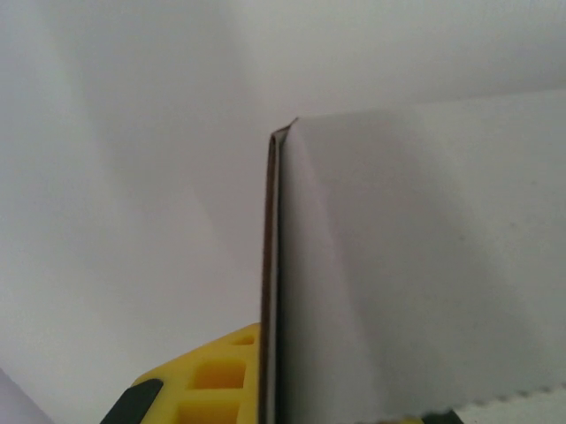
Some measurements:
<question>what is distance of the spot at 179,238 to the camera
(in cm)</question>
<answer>Approx. 21 centimeters.</answer>
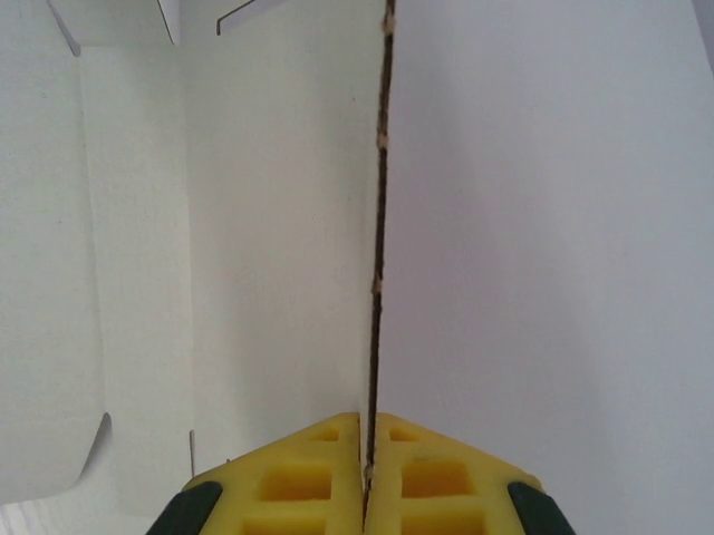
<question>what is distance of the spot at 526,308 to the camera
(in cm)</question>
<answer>Approx. 28 centimeters.</answer>
